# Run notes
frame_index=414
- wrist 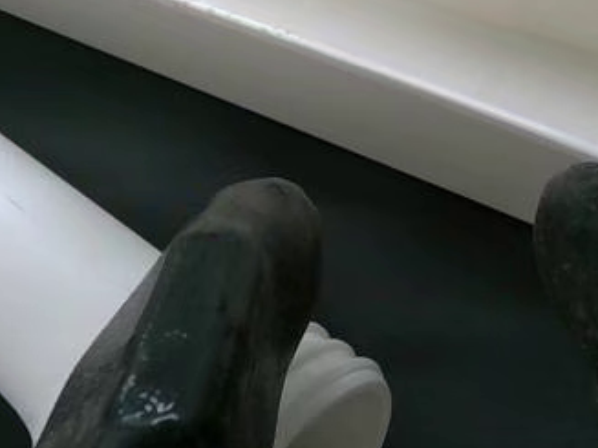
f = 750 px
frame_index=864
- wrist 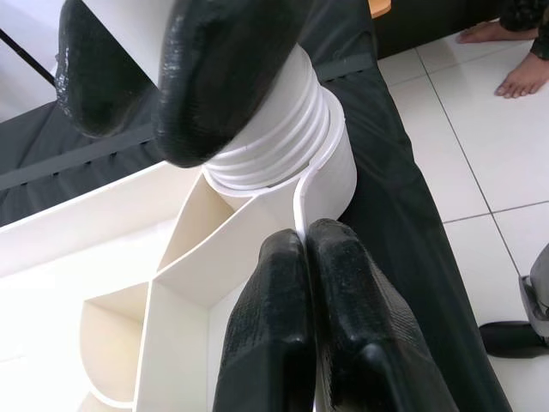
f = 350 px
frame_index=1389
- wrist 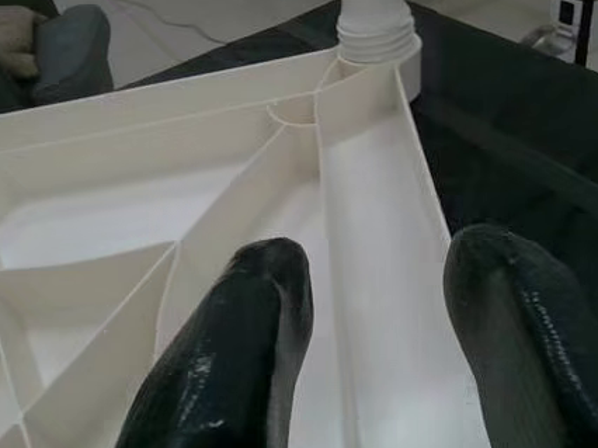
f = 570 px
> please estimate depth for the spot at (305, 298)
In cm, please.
About 9.0 cm.
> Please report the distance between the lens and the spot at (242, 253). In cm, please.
I'd estimate 9.0 cm.
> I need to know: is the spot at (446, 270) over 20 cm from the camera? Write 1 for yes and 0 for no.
0
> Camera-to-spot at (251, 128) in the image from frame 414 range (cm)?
Around 18.9 cm.
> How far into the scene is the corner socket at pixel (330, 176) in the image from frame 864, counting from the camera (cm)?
13.0 cm or so.
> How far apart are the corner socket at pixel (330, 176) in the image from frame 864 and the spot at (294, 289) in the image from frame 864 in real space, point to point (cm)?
That's roughly 7.2 cm.
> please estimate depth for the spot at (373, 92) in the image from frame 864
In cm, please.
About 21.1 cm.
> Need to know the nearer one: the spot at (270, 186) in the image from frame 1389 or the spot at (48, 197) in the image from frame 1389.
Closer: the spot at (270, 186) in the image from frame 1389
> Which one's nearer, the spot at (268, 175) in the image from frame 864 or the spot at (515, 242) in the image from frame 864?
The spot at (268, 175) in the image from frame 864 sits closer.
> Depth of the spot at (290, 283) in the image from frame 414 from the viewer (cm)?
Somewhere near 8.3 cm.
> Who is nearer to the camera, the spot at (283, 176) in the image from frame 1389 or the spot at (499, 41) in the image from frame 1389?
That would be the spot at (283, 176) in the image from frame 1389.
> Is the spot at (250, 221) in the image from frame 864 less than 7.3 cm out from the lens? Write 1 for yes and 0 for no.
0
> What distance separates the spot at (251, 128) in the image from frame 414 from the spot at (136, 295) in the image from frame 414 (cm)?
I get 12.2 cm.
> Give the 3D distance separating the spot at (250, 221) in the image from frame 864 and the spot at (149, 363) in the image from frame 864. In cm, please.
Close to 6.5 cm.
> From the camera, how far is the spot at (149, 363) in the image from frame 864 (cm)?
Estimated at 13.1 cm.
